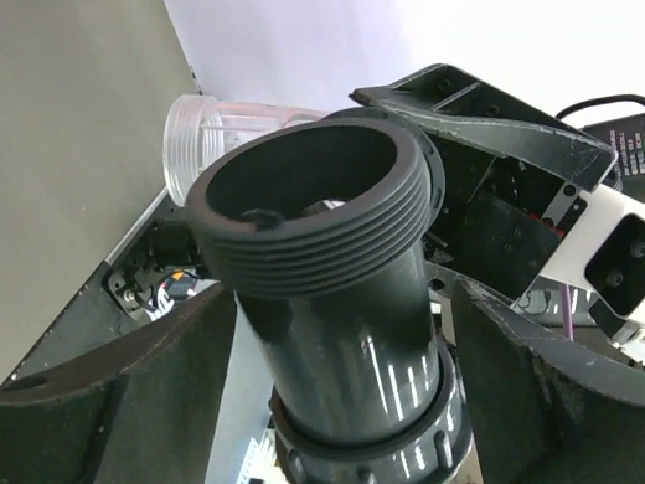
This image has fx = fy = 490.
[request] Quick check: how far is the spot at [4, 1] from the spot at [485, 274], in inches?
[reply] The distance from the spot at [4, 1] to the spot at [485, 274] is 18.8 inches.
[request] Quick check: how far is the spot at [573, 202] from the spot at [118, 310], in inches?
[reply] The distance from the spot at [573, 202] to the spot at [118, 310] is 19.6 inches.
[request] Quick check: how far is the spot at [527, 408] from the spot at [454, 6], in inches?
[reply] The distance from the spot at [527, 408] to the spot at [454, 6] is 25.8 inches.
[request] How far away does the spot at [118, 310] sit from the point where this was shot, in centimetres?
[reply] The z-distance from the camera to the spot at [118, 310] is 56.7 centimetres.
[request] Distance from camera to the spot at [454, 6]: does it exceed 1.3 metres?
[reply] No
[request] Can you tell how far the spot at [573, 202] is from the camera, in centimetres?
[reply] The spot at [573, 202] sits 24.7 centimetres from the camera.
